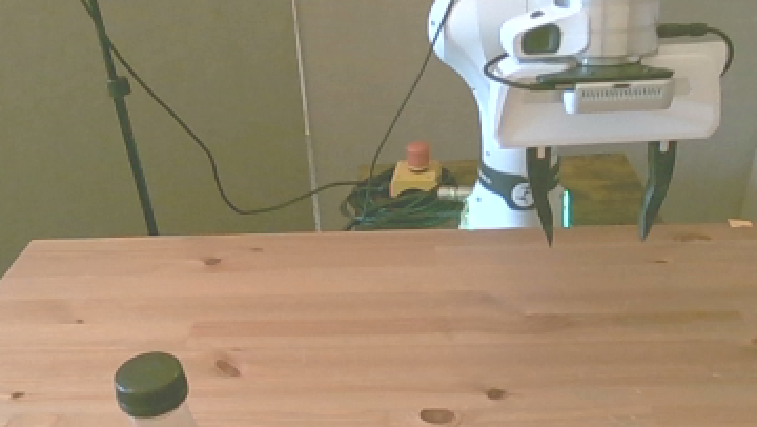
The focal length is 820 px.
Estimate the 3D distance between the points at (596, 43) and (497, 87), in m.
0.086
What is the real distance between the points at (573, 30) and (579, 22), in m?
0.008
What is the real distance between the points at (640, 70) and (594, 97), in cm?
4.2
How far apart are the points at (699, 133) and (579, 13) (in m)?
0.153
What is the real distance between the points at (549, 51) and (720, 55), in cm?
15.0
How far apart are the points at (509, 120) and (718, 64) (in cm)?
17.5
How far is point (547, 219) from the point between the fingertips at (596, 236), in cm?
5.4
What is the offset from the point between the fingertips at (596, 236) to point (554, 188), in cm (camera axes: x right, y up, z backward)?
-4.5, 4.1, 3.2
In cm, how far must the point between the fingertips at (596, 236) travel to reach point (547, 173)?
8.4
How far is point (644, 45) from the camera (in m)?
0.651
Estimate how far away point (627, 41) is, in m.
0.644
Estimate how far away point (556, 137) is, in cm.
70.6
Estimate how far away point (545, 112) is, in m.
0.696
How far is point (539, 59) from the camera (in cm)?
66.3
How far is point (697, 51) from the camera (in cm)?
67.3
